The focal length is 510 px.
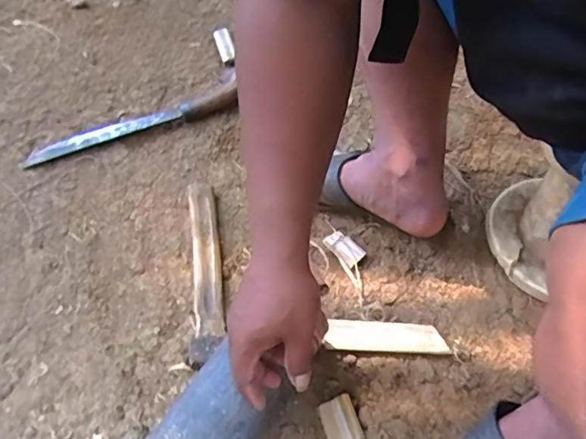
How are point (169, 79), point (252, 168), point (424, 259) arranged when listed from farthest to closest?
point (169, 79) → point (424, 259) → point (252, 168)

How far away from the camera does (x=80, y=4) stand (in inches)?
43.48

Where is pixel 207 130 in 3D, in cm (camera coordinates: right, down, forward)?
(-13.9, -14.5, 83.9)

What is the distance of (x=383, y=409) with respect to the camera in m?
0.572

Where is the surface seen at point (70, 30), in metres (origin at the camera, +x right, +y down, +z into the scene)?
(-0.452, -0.384, 1.045)

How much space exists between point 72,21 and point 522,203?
0.936 metres

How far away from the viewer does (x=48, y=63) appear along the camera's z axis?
0.973 m

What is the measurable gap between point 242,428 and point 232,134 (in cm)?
48.4

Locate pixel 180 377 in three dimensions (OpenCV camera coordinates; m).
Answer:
(-0.131, 0.184, 0.600)

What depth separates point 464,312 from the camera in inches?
25.21

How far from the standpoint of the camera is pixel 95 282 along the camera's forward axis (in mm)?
680

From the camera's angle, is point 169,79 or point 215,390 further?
point 169,79

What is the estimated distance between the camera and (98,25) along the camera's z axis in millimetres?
1048

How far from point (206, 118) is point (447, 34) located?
422mm

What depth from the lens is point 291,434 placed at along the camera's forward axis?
55.8 cm

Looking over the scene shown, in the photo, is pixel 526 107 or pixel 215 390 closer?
pixel 526 107

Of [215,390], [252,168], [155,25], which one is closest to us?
[252,168]

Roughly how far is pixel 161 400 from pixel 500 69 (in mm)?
483

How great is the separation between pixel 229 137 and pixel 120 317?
33.6 centimetres

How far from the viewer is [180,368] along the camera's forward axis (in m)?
0.604

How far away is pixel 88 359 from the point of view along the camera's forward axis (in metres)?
0.614

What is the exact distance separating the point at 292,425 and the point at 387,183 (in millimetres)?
304

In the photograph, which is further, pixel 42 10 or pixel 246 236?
pixel 42 10
